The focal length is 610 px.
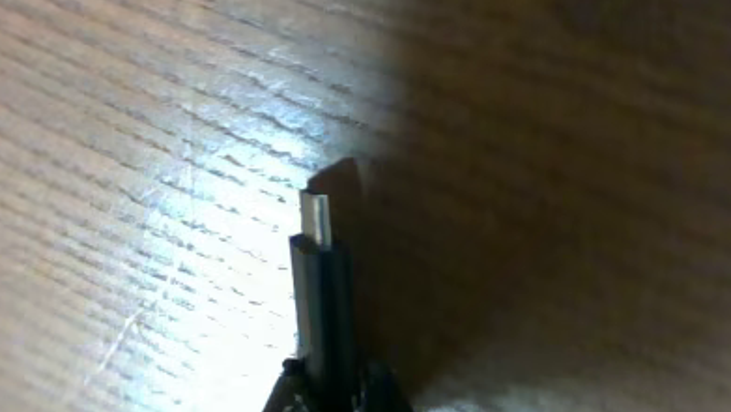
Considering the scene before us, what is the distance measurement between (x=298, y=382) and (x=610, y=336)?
0.046 meters

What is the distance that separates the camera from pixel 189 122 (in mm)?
88

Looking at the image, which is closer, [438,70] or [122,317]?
[438,70]

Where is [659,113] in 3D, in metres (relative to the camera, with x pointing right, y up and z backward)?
(0.036, 0.011, -0.078)

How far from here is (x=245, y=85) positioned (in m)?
0.085

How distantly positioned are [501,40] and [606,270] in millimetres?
34

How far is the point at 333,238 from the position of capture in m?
0.090

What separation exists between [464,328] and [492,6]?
4.6cm

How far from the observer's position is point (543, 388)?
93 mm

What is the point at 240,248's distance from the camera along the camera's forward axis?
9.4 cm

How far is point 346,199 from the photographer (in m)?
0.088

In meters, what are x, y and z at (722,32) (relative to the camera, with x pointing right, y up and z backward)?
(0.041, 0.020, -0.073)

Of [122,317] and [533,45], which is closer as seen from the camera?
[533,45]

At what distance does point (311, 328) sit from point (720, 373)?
0.188 feet

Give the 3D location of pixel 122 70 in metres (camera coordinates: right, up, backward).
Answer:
(-0.036, 0.020, -0.087)

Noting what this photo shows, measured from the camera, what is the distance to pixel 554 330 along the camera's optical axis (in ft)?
0.295

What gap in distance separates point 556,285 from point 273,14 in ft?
0.178

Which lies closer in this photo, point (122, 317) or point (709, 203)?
point (709, 203)

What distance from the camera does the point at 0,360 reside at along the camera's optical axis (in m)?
0.111

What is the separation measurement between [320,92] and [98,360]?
6.5 cm

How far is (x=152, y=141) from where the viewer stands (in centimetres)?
9.0
